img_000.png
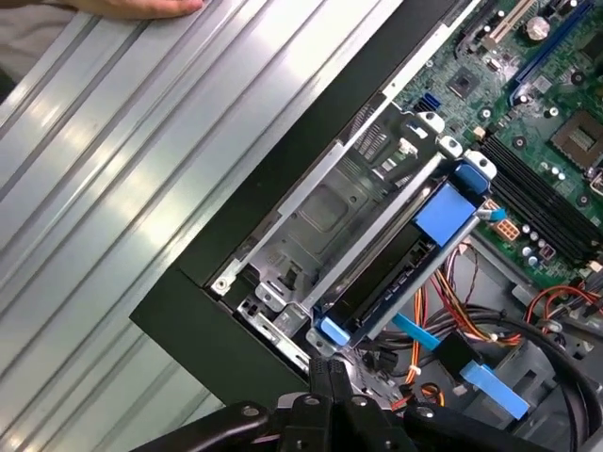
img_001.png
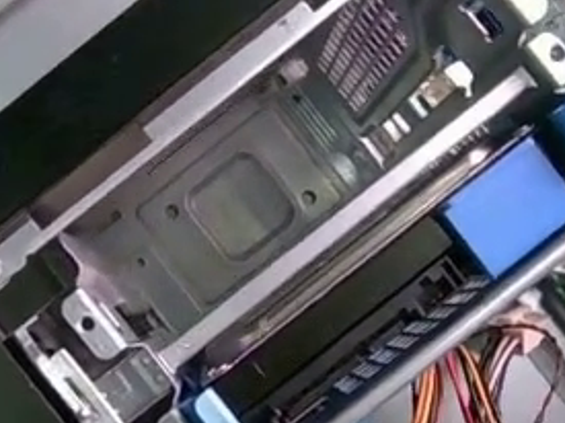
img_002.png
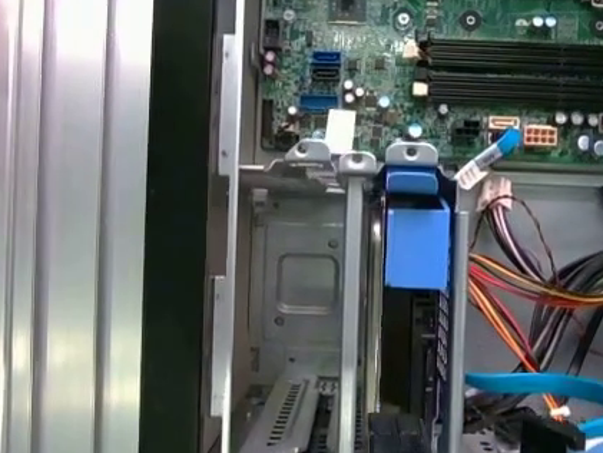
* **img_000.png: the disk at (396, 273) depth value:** 19.7 centimetres.
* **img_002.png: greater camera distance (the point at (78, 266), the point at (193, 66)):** The point at (78, 266).
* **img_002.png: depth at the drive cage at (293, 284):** 35.0 centimetres.
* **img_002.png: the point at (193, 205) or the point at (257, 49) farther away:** The point at (257, 49).
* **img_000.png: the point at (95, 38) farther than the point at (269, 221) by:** 16.9 centimetres.
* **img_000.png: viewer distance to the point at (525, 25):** 32.1 centimetres.
